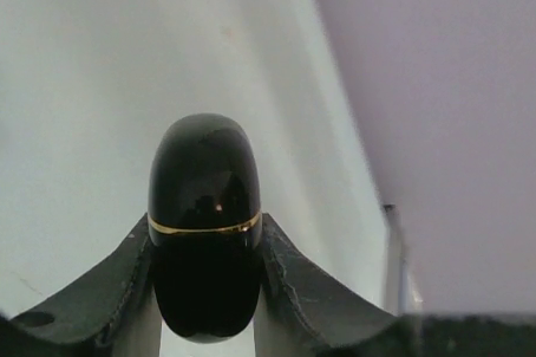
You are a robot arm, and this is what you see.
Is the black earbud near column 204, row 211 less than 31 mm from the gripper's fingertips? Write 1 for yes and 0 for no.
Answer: 0
